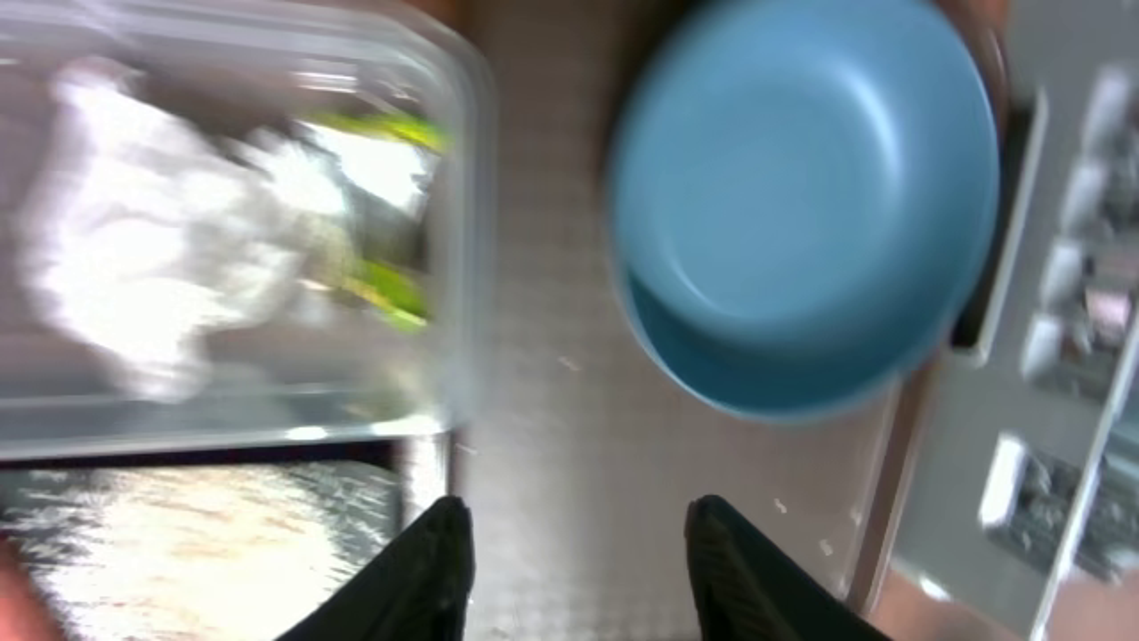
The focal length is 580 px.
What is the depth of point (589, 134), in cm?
27.9
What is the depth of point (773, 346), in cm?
32.3
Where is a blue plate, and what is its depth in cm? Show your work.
Location: (805, 170)
Opposite edges: (613, 209), (995, 209)
Size in the image = 995 - 613 = 382 px
True size ≈ 19.4 cm
Depth = focal length * true size / size in the image = 580 * 19.4 / 382 = 29.5 cm
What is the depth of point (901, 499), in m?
0.38
